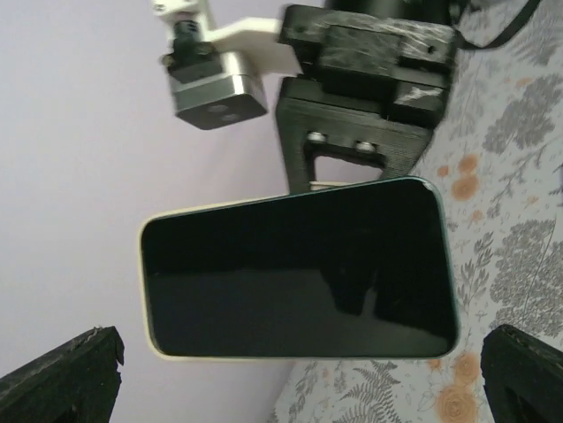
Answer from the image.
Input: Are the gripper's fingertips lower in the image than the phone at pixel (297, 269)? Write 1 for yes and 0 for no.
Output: 1
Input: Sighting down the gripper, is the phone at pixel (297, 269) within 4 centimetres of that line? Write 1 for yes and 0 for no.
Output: 1
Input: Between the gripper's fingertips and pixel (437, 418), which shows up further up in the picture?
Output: the gripper's fingertips
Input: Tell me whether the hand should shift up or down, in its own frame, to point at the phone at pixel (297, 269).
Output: down
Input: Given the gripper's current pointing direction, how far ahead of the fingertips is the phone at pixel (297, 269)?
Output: 0.067 metres
